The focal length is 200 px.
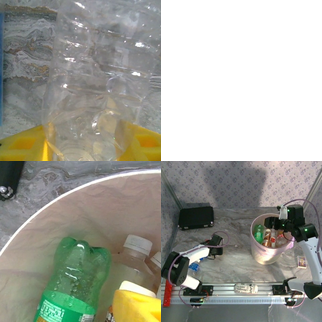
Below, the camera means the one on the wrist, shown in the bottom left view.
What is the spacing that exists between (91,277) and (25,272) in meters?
0.072

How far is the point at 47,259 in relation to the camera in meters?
0.234

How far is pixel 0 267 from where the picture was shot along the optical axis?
0.182m

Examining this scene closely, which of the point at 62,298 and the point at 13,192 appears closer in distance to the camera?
the point at 62,298

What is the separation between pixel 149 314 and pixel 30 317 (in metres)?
0.199

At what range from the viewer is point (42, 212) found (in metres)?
0.179

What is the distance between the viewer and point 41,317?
201 millimetres

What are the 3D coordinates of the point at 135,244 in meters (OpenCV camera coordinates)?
(0.063, 0.003, 0.241)

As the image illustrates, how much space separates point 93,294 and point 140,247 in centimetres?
8.1

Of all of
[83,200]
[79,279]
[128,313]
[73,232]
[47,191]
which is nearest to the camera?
[128,313]

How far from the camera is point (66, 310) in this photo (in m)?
0.194

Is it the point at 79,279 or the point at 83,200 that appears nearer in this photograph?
the point at 83,200

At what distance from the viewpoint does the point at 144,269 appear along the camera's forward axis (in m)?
0.240

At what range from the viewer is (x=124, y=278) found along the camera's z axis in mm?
222

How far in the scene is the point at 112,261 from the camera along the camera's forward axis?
0.766 ft

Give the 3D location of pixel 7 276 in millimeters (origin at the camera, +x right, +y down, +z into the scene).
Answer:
(-73, 35, 193)

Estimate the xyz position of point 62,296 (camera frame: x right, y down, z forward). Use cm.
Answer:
(-1.9, 5.4, 19.8)

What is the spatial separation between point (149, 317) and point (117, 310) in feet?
0.085

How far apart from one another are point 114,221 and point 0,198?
50.0cm

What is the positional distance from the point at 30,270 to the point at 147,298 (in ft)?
0.513

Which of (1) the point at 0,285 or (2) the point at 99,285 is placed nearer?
(1) the point at 0,285

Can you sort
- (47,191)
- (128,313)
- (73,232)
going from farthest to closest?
(47,191)
(73,232)
(128,313)

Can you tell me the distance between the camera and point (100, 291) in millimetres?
222
